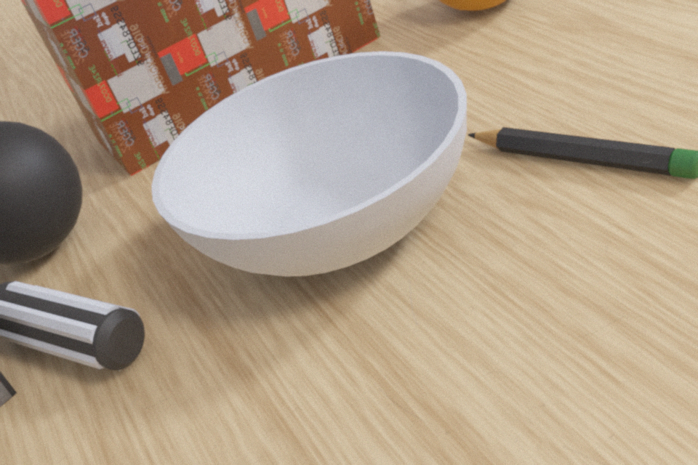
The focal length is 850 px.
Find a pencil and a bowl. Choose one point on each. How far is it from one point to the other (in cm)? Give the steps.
Pencil: pixel (594, 151), depth: about 33.0 cm
Bowl: pixel (315, 163), depth: about 38.4 cm
Gap in the image plane: about 11.1 cm
Depth gap = 38.4 - 33.0 = 5.4 cm
Total distance = sqrt(gap in the image plane^2 + depth gap^2) = sqrt(11.1^2 + 5.4^2) = 12.3 cm
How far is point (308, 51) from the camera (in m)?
0.470
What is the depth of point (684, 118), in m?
0.344
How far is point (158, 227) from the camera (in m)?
0.396
